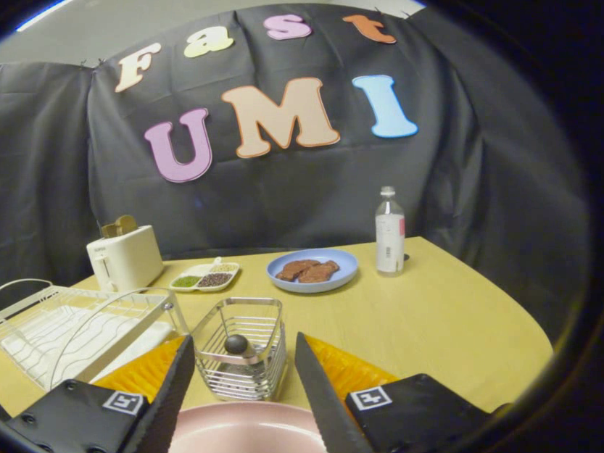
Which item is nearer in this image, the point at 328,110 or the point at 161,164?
the point at 328,110

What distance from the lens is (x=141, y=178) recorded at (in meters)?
0.818

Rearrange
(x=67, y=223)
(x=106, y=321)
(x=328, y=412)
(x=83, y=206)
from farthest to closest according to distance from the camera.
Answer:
(x=83, y=206), (x=67, y=223), (x=106, y=321), (x=328, y=412)

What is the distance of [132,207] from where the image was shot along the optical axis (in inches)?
33.25

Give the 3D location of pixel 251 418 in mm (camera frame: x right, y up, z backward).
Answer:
(-33, -211, -151)

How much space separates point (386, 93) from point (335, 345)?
2.826ft

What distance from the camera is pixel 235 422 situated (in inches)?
5.75

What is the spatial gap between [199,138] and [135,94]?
19.76 inches

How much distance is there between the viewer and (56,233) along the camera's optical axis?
600 mm

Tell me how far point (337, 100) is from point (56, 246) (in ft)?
4.259

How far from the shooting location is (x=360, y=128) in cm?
71.9

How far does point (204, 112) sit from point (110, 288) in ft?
2.511

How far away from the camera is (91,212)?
0.798 m

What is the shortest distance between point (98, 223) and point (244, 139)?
0.833 meters

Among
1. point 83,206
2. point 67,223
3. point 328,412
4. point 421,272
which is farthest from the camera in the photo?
point 83,206

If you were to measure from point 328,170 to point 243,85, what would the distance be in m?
0.486

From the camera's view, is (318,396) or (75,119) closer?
(318,396)

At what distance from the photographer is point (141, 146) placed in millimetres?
792

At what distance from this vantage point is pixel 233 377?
7.73 inches

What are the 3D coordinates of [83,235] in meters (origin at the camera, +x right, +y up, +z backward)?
(-0.974, -0.022, -0.741)

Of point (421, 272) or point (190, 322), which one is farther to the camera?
point (421, 272)

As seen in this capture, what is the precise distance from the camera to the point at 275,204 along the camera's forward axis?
80.7cm

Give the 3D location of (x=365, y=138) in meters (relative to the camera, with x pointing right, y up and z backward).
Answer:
(0.226, 0.334, -0.723)
